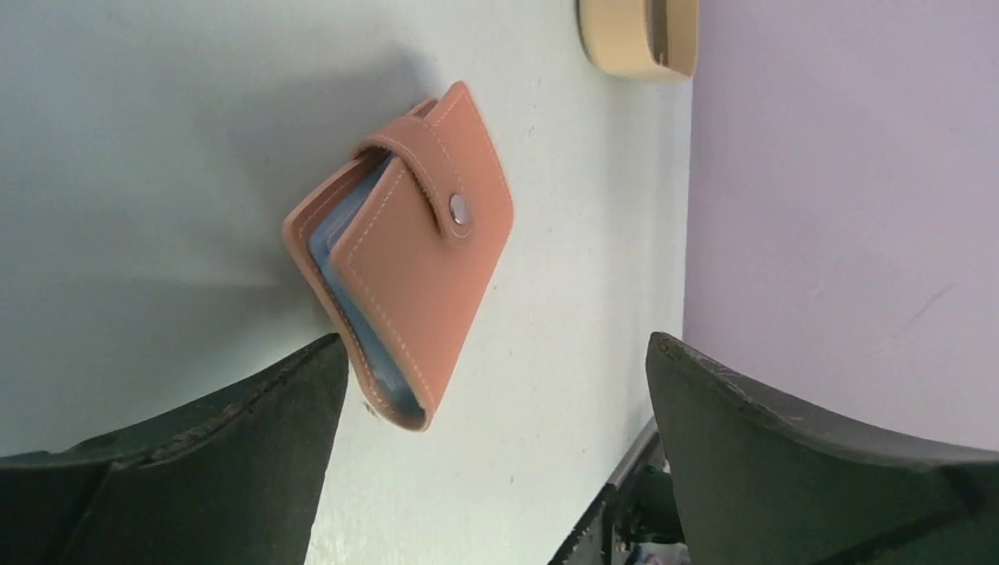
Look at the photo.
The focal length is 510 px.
Q1. Which way should the end effector shift to line up with the card holder at 397,232, left or right?
(1) left
(2) right
A1. (1)

